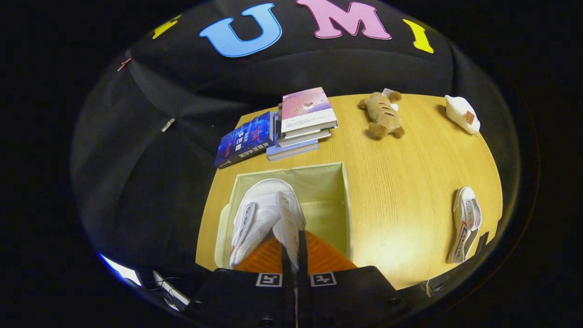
**Question:** Relative to the light wooden table located at <405, 183>, how far back does the dark blue book located at <245, 139> sit? A rough figure will do.
**Answer:** 211 mm.

**Question:** Relative to the spot at pixel <320, 184>, how far back does the spot at pixel <384, 91> sit? A rough figure will do.
**Answer:** 142 mm.

**Question:** Relative to the spot at pixel <262, 247>, how far back does the spot at pixel <389, 144> sit? A rough figure will do.
**Answer:** 291 mm.

